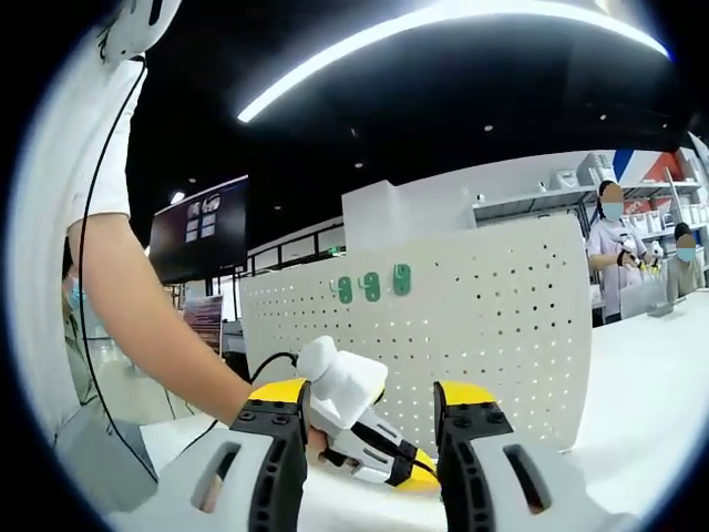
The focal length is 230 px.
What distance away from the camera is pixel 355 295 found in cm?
37.6

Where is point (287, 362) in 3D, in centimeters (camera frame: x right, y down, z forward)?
(-17.0, 19.2, 45.1)

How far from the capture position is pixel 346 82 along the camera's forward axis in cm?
156.3

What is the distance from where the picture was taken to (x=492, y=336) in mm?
273

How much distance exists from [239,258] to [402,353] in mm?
599

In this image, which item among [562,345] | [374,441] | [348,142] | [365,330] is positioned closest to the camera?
[374,441]

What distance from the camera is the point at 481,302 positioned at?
0.284 meters

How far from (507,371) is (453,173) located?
296.2 cm

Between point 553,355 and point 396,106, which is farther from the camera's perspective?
point 396,106

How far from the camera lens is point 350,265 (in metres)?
0.383

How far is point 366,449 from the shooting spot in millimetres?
171

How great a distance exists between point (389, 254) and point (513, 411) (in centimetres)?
30.7

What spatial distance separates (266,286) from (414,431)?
0.419 meters

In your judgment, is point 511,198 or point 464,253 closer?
point 464,253

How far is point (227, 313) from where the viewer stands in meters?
4.791

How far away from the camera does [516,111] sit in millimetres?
1677

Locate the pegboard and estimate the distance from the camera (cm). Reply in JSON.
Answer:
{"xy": [465, 333], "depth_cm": 29.1}

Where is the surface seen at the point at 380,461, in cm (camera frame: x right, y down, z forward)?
(1.2, 17.4, 16.4)
